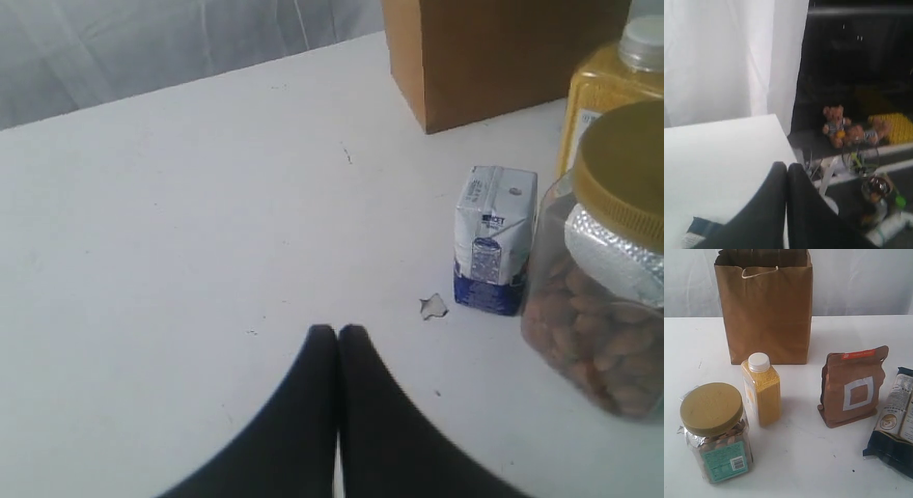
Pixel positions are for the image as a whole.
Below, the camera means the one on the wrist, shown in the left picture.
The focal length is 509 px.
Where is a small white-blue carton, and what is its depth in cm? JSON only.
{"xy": [495, 241], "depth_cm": 32.1}
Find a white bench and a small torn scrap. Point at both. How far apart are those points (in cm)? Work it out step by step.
White bench: at (187, 207), depth ≈ 51.5 cm
Small torn scrap: at (432, 306), depth ≈ 38.5 cm
Difference in the image plane ≈ 23.4 cm
Depth difference = 51.5 - 38.5 = 13.0 cm
Total distance = sqrt(difference in the image plane^2 + depth difference^2) = sqrt(23.4^2 + 13.0^2) = 26.8 cm
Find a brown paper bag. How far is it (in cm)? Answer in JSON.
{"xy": [487, 57], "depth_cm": 46.3}
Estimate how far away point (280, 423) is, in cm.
7.6
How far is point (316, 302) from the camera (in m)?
0.403
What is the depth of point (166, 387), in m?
0.369
